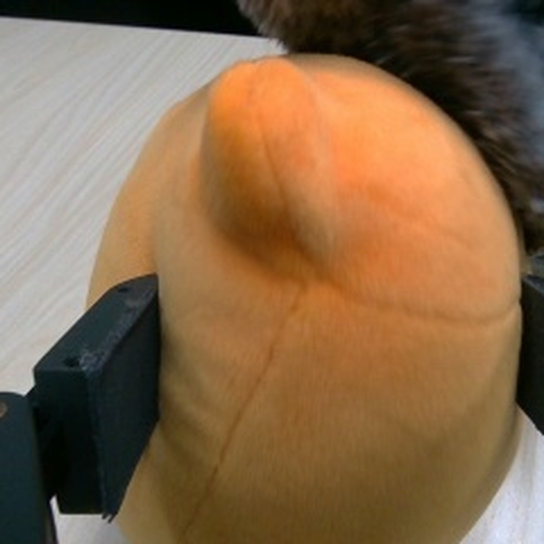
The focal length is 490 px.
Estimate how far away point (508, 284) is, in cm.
8.3
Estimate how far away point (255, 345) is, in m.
0.074
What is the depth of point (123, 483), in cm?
7.3
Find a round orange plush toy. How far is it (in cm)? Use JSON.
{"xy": [313, 216], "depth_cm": 7.1}
